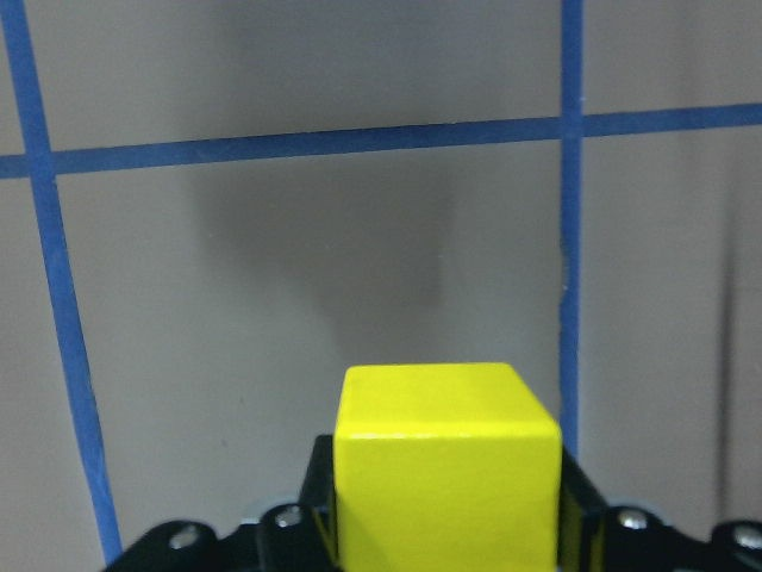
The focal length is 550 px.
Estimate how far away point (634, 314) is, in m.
0.274
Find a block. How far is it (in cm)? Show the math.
Location: (448, 447)
Endpoints: (333, 467), (560, 467)
Span in pixels = 560 - 333 = 227 px
Real span ≈ 4.9 cm
Distance = focal length * real span / span in pixels = 550 * 4.9 / 227 = 11.9 cm
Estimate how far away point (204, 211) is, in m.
0.250
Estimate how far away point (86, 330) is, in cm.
25.6
